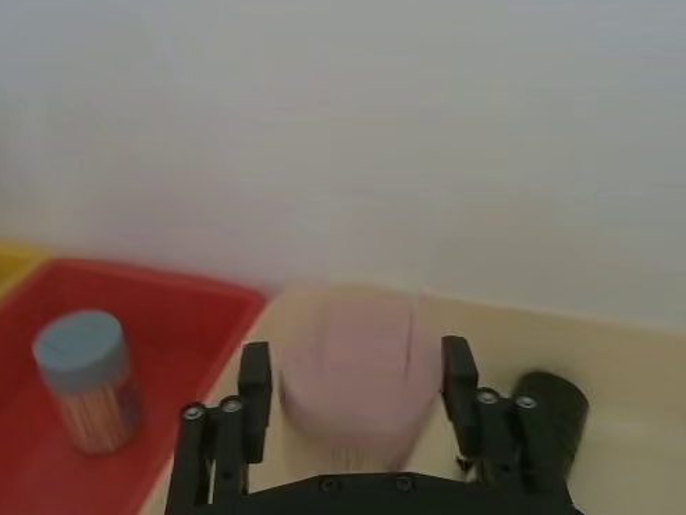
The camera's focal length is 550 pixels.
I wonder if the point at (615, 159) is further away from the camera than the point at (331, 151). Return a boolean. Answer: False
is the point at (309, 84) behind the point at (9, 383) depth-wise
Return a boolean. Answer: False
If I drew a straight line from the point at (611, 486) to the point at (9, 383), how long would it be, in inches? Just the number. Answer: 16.4
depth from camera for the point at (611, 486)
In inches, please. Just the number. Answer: 13.9
